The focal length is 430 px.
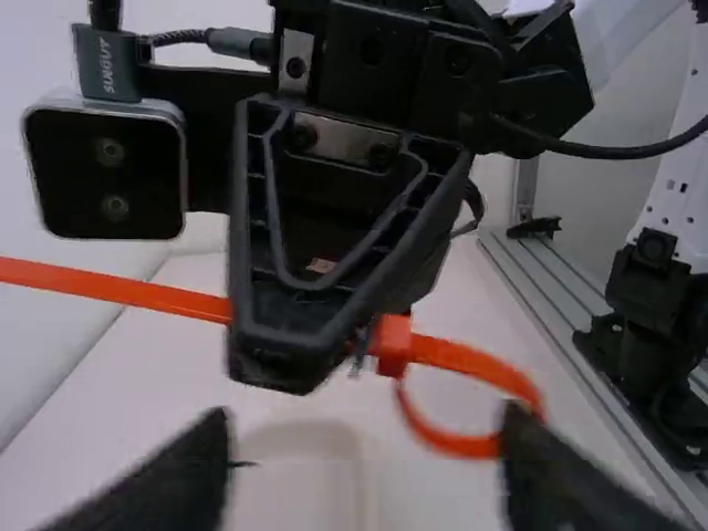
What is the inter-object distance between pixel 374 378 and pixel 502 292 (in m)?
0.304

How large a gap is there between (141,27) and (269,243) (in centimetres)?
91.0

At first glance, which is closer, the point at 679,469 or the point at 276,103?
the point at 276,103

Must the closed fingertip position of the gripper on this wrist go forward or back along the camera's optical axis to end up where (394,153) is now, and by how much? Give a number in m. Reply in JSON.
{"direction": "forward", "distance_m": 0.022}

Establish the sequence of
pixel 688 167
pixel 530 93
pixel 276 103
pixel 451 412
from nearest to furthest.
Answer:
1. pixel 276 103
2. pixel 530 93
3. pixel 688 167
4. pixel 451 412

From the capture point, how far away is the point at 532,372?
0.544 metres

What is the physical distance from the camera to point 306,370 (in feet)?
0.226

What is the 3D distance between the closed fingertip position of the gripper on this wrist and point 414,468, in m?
0.375

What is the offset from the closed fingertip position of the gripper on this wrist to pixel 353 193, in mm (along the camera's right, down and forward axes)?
(-3, -56, 25)

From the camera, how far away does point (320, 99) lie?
0.131m

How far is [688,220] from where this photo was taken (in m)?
0.356

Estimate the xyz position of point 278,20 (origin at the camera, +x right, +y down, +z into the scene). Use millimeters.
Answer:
(-26, -76, 130)

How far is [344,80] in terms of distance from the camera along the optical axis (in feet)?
0.422

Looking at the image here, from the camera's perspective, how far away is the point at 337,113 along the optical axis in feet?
0.412

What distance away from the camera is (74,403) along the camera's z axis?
1.793 ft

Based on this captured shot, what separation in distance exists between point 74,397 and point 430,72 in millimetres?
628

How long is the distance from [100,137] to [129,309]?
0.723m

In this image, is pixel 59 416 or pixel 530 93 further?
pixel 59 416

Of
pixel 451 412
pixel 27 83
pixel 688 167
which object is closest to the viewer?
pixel 688 167

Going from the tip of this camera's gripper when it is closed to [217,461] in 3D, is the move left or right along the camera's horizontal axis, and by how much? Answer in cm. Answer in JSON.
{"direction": "left", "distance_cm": 2.9}

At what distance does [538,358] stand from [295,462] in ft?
1.101

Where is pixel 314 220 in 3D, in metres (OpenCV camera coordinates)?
(-0.014, -0.014, 0.125)

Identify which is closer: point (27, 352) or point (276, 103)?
point (276, 103)

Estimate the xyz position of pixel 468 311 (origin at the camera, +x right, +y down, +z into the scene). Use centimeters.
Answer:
(16.7, 6.6, 68.8)

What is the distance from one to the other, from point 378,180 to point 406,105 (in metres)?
0.029

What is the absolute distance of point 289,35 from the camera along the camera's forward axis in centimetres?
13.0

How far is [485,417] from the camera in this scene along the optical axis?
48.1 centimetres
